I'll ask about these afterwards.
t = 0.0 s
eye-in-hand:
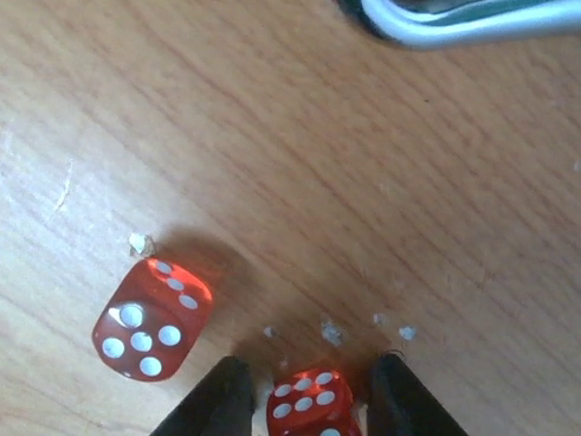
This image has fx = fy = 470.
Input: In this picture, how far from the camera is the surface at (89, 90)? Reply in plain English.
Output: 8.1 cm, roughly.
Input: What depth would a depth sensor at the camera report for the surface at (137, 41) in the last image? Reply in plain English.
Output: The camera is 7.9 cm from the surface at (137, 41) in the last image.
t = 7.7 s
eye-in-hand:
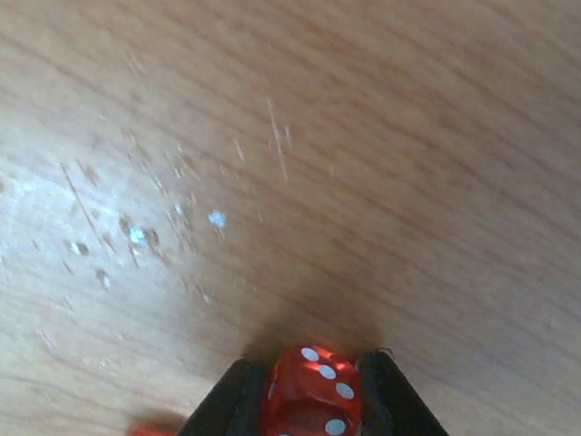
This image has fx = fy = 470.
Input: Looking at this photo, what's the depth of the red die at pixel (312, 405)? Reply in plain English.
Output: 8.3 cm or so.
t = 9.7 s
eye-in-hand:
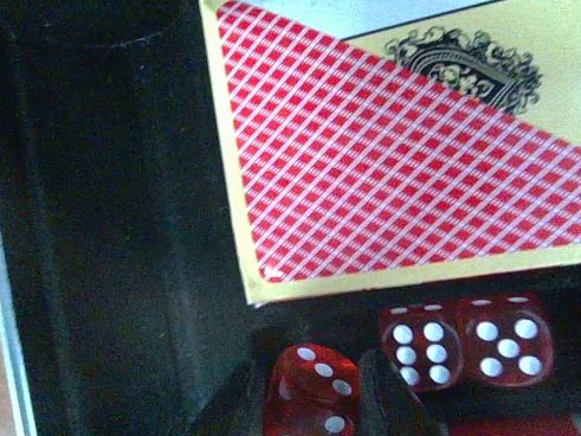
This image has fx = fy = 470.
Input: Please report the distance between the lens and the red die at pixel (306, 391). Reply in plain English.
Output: I'd estimate 8.9 cm.
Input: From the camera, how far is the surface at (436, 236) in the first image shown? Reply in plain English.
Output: Approximately 8.7 cm.
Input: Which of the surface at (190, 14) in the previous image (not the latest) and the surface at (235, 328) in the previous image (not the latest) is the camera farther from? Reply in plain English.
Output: Farther: the surface at (235, 328) in the previous image (not the latest)
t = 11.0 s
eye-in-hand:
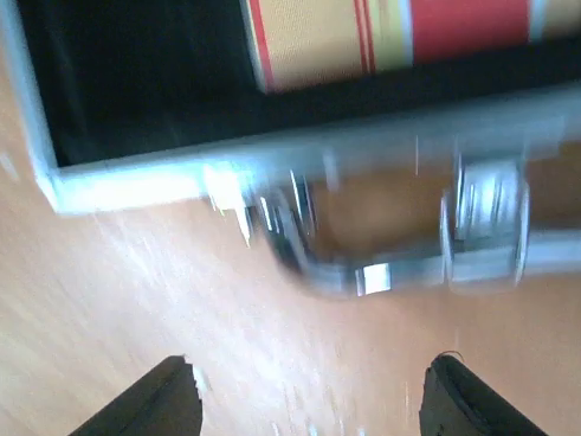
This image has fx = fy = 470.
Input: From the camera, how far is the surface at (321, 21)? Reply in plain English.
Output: The camera is 9.9 cm from the surface at (321, 21).
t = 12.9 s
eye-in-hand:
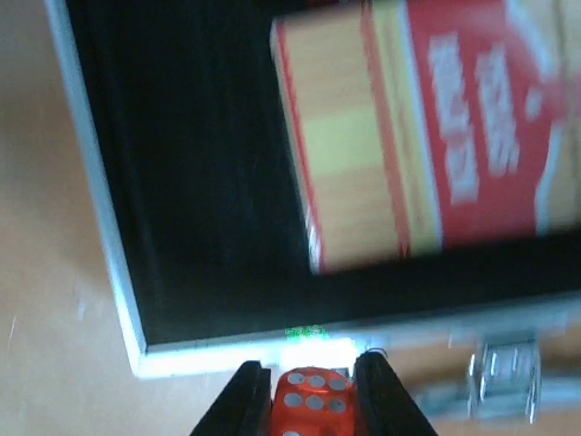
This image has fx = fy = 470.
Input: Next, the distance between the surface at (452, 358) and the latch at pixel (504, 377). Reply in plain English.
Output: I'd say 2.2 cm.
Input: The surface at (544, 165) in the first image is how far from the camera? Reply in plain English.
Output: It's 8.3 cm away.
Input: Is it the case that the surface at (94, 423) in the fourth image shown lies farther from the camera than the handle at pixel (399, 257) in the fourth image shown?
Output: Nope
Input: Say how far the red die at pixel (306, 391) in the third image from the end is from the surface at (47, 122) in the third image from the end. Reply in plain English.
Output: approx 8.5 cm
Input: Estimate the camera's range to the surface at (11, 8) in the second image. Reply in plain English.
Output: About 7.3 cm from the camera.
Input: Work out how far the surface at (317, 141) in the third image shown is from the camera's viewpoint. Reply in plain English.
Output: I'd estimate 8.7 cm.
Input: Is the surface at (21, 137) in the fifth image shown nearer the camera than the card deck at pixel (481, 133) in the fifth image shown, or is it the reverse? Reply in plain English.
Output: The nearer one is the card deck at pixel (481, 133) in the fifth image shown.
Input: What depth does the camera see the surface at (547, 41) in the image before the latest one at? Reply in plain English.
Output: Depth: 9.1 cm.
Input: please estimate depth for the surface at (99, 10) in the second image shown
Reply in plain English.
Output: Depth: 7.3 cm.
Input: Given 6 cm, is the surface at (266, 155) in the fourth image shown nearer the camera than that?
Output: Nope
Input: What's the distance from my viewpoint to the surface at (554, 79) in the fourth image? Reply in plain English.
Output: Somewhere near 9.2 cm.
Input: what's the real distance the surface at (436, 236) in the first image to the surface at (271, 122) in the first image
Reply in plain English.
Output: It's about 3.7 cm.
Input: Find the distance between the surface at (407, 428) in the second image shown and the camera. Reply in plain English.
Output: Its depth is about 6.1 cm.
